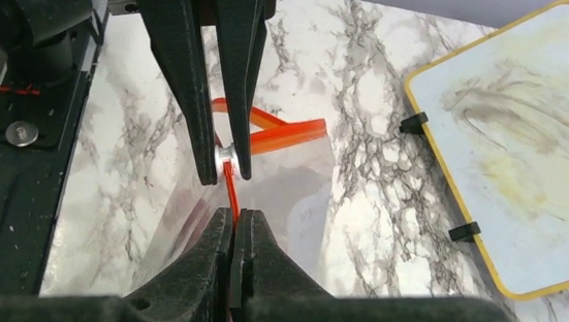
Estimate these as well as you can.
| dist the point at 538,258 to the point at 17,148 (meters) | 0.52 |
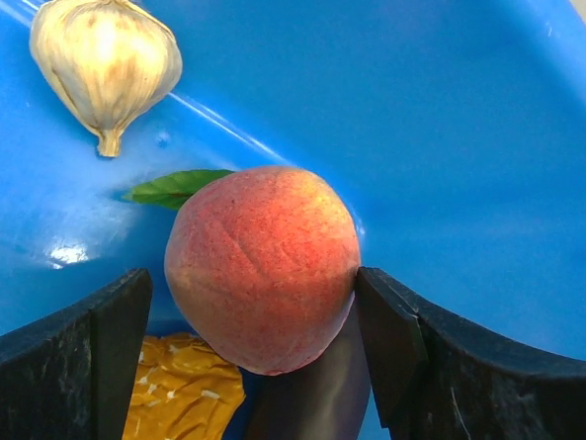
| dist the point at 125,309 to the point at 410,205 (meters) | 0.15 |
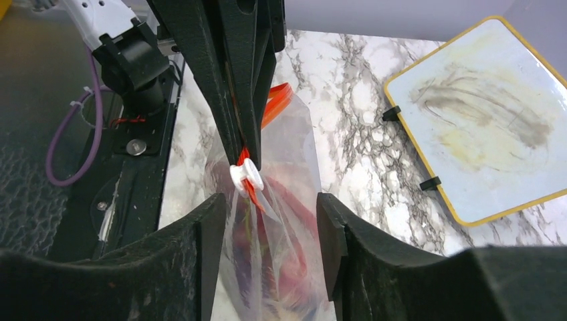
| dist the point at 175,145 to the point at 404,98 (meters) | 0.41 |
